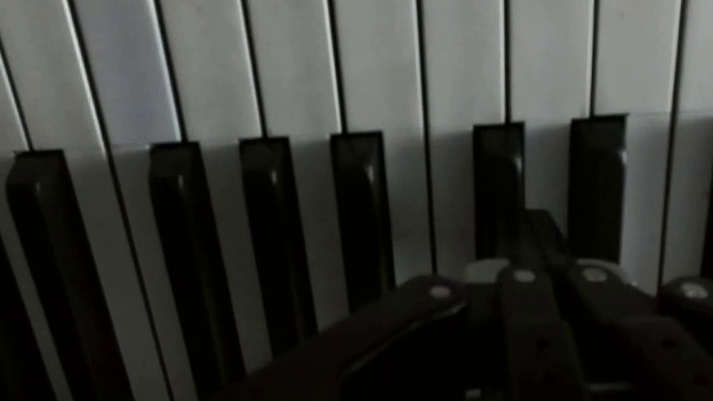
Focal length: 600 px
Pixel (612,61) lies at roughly 16 cm from the camera.
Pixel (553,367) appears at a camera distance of 9 cm.
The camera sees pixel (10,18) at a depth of 17 cm.
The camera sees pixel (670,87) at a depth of 16 cm.
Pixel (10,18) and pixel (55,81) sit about 2 cm from each other.
